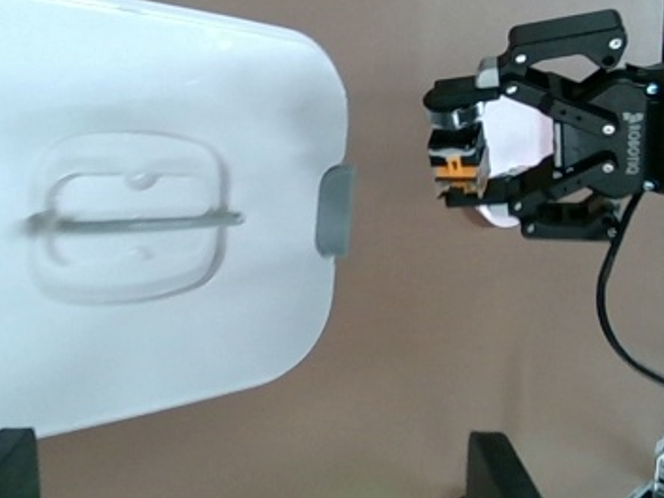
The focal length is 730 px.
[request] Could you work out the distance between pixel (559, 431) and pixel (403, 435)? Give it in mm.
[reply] 385 mm
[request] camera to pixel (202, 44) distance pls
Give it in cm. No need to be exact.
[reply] 41 cm
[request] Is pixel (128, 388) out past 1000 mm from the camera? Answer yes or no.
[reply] No
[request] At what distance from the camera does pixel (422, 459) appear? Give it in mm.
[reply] 910 mm
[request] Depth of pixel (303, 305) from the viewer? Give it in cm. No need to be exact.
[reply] 51 cm
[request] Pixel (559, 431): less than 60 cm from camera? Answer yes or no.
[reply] No
